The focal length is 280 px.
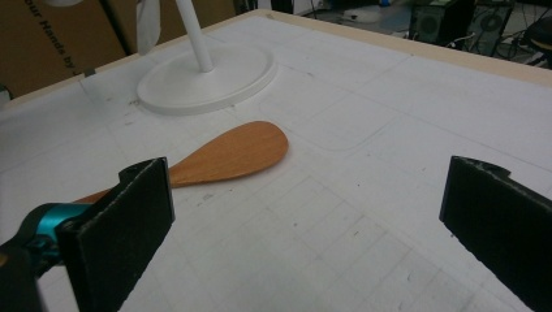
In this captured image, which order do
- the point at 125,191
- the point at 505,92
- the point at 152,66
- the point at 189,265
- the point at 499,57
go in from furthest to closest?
1. the point at 499,57
2. the point at 152,66
3. the point at 505,92
4. the point at 189,265
5. the point at 125,191

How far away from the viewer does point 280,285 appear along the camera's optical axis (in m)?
0.182

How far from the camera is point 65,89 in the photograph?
1.566 feet

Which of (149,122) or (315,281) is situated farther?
(149,122)

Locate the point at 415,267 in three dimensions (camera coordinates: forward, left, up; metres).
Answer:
(0.179, -0.089, -0.071)

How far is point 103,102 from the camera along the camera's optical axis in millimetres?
421

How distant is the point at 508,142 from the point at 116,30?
1817 mm

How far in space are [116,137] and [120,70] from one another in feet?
0.729

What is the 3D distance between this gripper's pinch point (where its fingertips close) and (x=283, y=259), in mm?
105

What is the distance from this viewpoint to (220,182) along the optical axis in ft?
0.849

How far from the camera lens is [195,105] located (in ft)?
1.148

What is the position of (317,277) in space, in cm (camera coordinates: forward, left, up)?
(18.2, -2.7, -7.9)

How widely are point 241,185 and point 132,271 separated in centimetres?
18.2

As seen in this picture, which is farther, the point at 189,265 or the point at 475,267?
the point at 189,265

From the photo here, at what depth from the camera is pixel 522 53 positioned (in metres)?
1.541

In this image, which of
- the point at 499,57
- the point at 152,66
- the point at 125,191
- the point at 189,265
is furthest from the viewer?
the point at 499,57

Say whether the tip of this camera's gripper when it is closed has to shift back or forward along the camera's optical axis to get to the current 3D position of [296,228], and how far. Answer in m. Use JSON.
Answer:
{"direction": "forward", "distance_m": 0.100}

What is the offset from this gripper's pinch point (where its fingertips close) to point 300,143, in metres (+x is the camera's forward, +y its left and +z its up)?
(0.172, -0.015, 0.018)

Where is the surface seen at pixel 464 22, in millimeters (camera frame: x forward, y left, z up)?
(1484, -996, 702)

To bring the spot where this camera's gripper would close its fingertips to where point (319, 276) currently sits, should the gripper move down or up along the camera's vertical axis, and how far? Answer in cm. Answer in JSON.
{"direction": "down", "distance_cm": 7.2}

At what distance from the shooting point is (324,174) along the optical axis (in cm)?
24.9

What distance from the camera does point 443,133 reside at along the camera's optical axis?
26.7cm

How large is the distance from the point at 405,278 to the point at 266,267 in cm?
8.9

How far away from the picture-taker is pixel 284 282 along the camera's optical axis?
0.183 m

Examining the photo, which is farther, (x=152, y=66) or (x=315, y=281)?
(x=152, y=66)

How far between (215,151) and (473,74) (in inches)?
12.42

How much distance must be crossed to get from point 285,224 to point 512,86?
0.976 ft
